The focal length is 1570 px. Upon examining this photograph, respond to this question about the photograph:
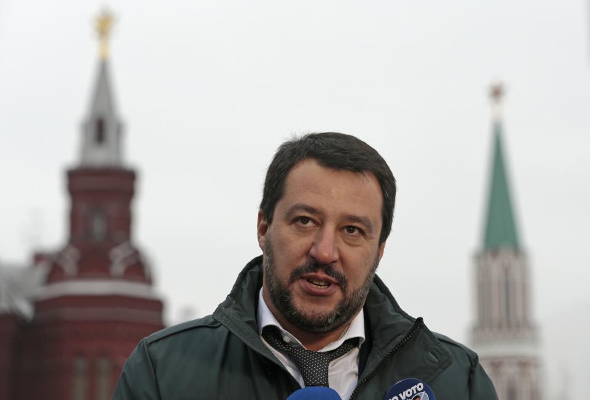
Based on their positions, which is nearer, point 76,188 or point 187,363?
point 187,363

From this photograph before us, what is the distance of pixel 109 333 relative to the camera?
2201 inches

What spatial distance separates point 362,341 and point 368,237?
26 cm

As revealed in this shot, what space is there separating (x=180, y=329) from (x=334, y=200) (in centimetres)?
50

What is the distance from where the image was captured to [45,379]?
57.3m

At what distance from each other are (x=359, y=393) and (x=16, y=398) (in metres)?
56.5

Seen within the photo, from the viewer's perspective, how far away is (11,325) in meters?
56.7

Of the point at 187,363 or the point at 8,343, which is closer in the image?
the point at 187,363

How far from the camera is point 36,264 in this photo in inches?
2785

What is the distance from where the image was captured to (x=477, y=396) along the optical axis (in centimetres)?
383

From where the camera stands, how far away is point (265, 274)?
12.8 ft

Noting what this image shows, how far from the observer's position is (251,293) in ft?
13.0

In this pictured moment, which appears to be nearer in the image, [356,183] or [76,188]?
[356,183]

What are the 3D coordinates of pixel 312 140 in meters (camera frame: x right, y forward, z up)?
(0.04, 3.93, 0.15)

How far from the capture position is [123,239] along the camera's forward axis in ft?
190

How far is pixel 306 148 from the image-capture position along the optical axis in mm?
3900

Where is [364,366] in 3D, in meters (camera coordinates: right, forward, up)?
(0.17, 3.83, -0.40)

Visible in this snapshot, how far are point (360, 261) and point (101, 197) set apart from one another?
5486 cm

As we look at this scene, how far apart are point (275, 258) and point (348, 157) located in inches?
12.0

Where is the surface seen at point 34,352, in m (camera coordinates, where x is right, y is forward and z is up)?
(-9.60, 58.09, -5.61)

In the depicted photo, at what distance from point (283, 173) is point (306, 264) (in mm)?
263
